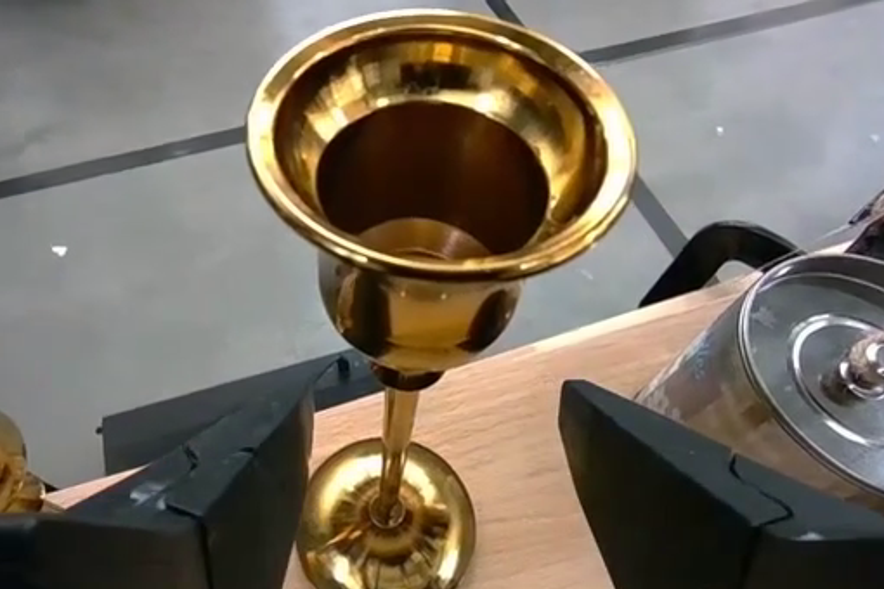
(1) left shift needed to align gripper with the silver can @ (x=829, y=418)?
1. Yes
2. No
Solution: 2.
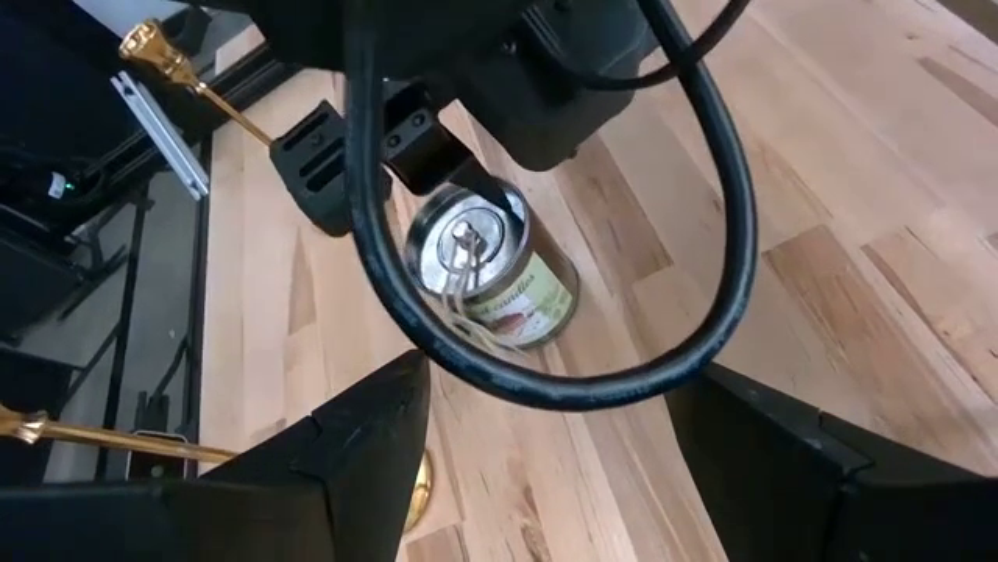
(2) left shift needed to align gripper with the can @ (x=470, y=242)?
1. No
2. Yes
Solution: 2.
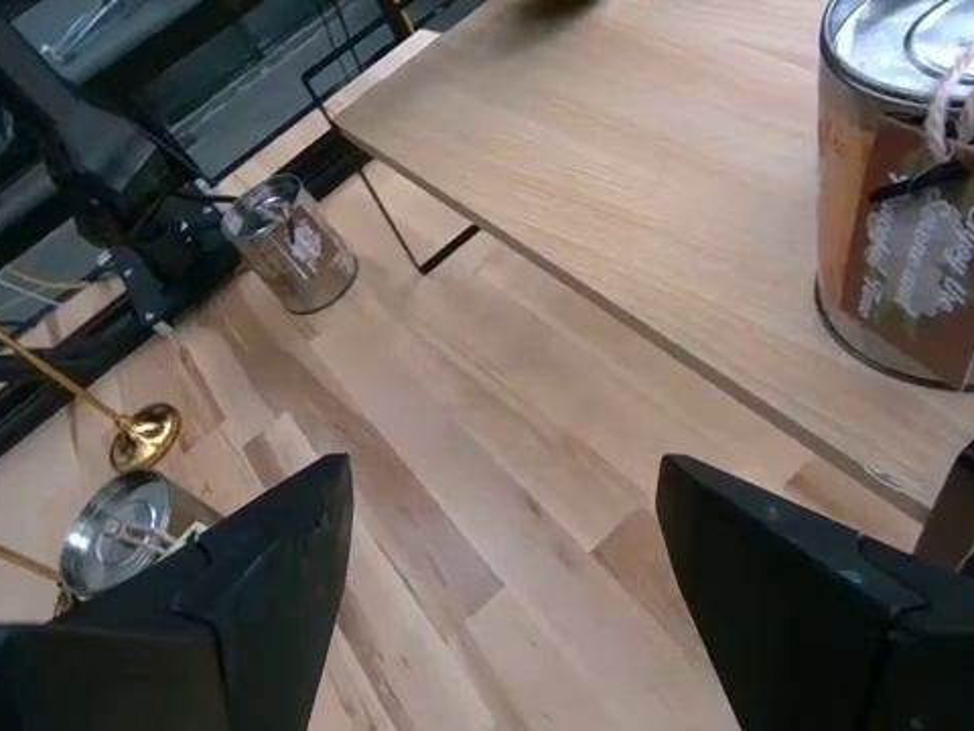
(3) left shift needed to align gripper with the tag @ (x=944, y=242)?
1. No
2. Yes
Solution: 1.
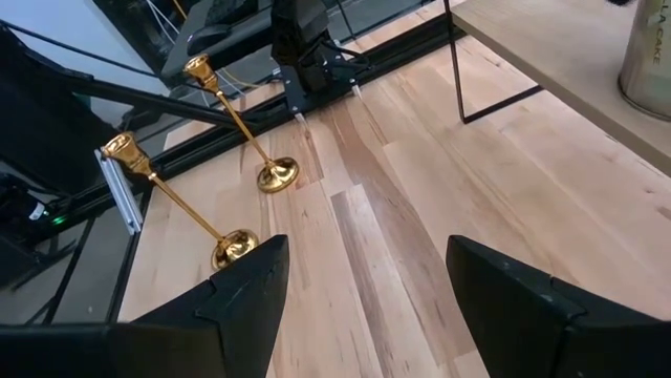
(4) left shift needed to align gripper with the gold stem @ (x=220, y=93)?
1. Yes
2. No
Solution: 1.
